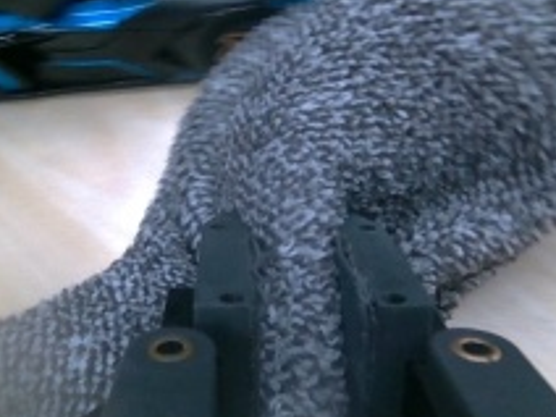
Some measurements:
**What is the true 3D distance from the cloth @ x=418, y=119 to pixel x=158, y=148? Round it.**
8cm

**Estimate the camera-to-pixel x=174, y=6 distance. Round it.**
14cm

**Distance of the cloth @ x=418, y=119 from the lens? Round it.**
9cm

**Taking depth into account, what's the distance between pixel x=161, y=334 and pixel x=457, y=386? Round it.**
3cm

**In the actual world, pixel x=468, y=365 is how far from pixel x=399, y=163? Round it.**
4cm

